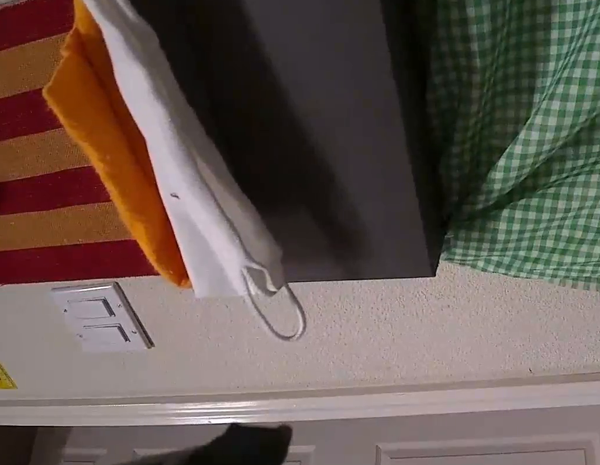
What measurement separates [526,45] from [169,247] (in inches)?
7.90

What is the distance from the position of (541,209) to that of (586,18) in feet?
0.273

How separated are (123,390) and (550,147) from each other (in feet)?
2.828

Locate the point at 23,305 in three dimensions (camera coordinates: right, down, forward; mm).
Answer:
(-408, 102, 896)

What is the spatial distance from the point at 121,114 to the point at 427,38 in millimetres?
139

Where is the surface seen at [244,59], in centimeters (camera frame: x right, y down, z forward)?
(-2.2, -6.5, 22.9)

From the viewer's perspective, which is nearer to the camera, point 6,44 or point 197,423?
point 6,44

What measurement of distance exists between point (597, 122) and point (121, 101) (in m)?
0.208

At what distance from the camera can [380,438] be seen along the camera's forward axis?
1545 millimetres

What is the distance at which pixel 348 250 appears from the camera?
10.23 inches

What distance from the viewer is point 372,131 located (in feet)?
0.743

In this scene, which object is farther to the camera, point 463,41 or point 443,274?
point 443,274

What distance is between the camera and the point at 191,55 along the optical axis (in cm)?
23.4

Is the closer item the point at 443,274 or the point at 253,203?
the point at 253,203

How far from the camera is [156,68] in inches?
8.69

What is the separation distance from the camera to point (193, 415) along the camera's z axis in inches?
35.94

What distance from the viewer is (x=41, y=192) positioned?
0.766 metres

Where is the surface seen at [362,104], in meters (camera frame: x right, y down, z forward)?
(0.022, -0.049, 0.223)

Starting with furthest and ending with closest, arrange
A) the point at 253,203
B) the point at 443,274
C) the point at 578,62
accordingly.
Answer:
the point at 443,274 → the point at 253,203 → the point at 578,62

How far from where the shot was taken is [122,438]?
1.708 metres

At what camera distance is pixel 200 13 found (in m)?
0.224

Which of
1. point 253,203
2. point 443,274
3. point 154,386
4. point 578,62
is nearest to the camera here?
point 578,62

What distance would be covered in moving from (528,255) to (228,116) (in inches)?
5.72
